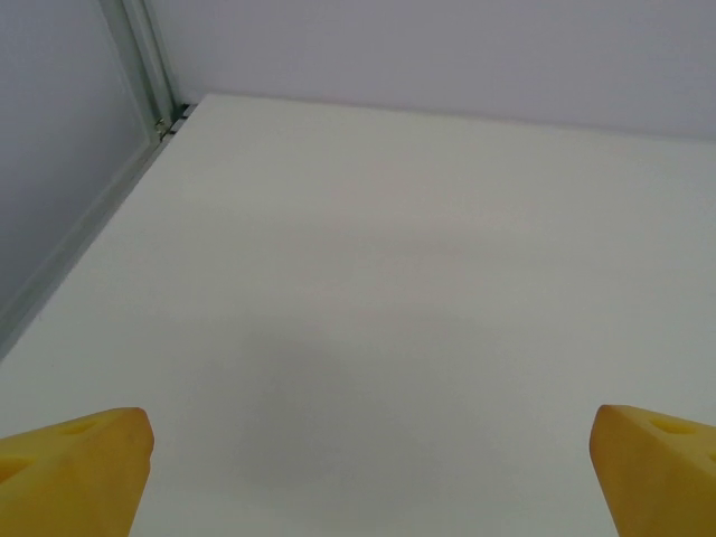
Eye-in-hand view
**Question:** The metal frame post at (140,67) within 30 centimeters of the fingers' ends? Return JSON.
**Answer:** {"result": false}

